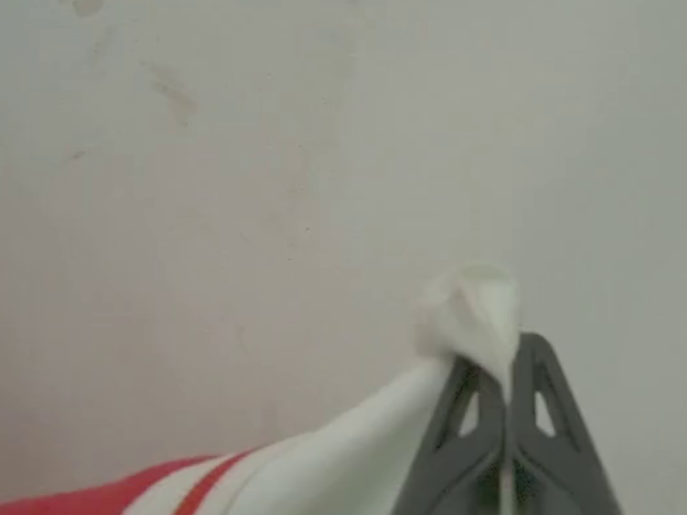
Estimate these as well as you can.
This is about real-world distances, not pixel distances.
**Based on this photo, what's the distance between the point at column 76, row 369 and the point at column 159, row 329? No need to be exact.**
0.04 meters

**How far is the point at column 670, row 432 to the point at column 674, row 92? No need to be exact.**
0.15 meters

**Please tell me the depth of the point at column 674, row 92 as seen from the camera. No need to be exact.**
0.24 meters

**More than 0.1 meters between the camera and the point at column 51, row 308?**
Yes

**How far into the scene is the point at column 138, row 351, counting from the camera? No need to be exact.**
0.29 meters

